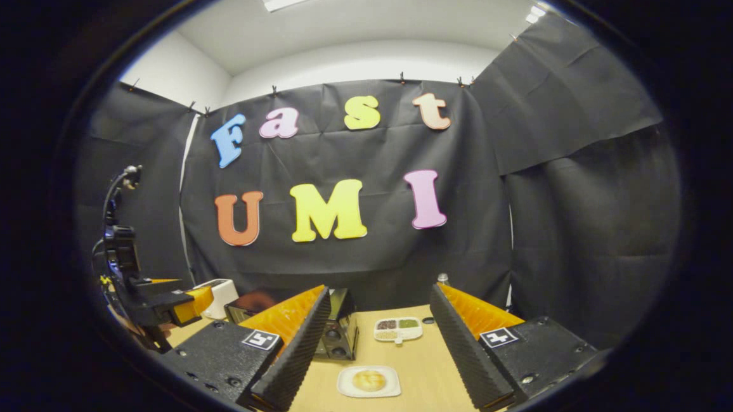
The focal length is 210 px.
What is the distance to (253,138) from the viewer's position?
981 millimetres

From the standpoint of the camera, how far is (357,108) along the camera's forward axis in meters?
1.04

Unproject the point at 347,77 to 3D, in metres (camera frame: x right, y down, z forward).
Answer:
(-0.156, -1.057, 1.205)

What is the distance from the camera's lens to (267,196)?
94.0cm

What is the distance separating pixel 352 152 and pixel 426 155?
1.234 feet

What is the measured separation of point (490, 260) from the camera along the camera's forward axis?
875mm

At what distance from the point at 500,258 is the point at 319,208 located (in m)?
0.97

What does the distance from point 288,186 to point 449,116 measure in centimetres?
100.3

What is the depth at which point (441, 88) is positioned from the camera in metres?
1.08

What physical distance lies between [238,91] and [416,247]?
2.11 m

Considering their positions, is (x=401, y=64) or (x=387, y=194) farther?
(x=401, y=64)

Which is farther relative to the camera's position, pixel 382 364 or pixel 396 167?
pixel 396 167

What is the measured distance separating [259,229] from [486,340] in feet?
3.40

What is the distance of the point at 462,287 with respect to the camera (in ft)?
2.83

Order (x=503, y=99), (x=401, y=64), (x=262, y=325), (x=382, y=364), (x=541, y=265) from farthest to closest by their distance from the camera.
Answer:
(x=401, y=64), (x=503, y=99), (x=541, y=265), (x=382, y=364), (x=262, y=325)

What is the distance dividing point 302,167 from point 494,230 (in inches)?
40.86

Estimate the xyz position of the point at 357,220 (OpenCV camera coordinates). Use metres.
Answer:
(-0.040, 0.074, 0.940)

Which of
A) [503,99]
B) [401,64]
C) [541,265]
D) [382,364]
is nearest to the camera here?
[382,364]

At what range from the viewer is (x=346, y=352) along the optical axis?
0.41 metres

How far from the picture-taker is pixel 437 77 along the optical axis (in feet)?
3.80

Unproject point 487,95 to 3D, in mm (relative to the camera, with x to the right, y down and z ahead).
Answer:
(711, -764, 903)

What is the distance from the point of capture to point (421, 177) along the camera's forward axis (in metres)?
0.96
